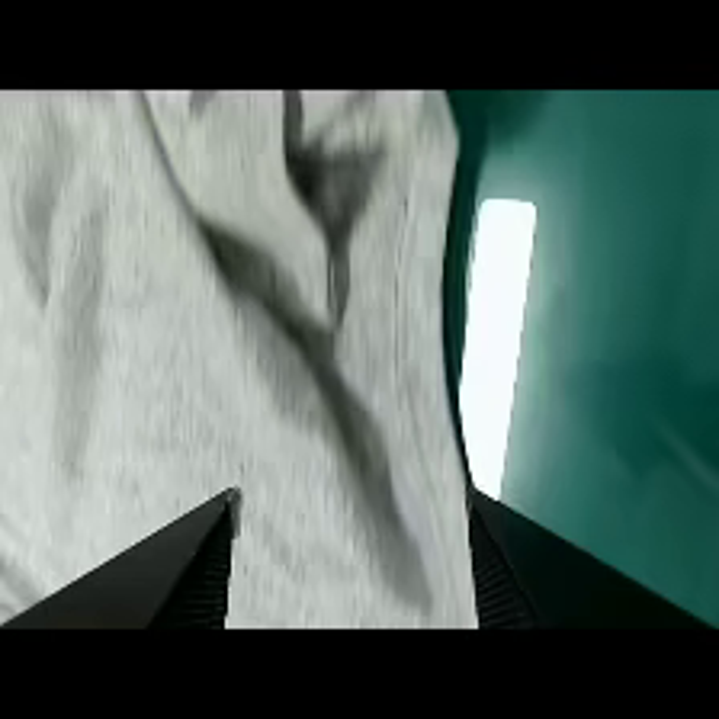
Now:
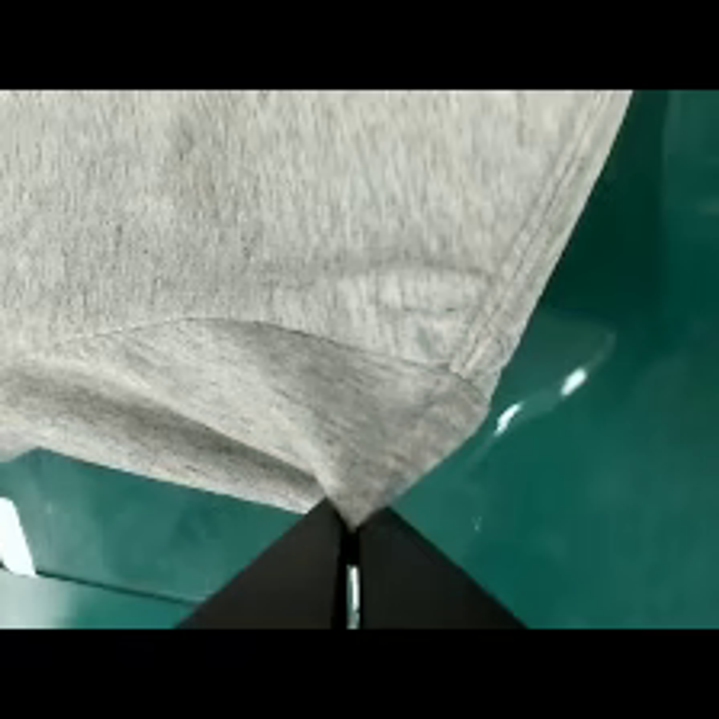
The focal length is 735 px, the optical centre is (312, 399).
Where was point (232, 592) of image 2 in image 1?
on the gripper
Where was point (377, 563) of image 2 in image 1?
on the gripper
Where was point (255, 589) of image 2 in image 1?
on the gripper
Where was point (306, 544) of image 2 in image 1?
on the gripper
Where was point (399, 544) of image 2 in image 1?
on the gripper
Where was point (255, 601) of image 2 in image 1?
on the gripper
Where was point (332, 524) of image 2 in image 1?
on the gripper
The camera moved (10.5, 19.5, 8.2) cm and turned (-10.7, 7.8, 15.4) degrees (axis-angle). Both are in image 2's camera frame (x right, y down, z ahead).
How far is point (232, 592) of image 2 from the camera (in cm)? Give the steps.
Match in image 1: it moves with the camera, so can't triangulate
Depth ≈ 11.4 cm
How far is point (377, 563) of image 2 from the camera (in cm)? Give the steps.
Match in image 1: it moves with the camera, so can't triangulate
Depth ≈ 12.8 cm
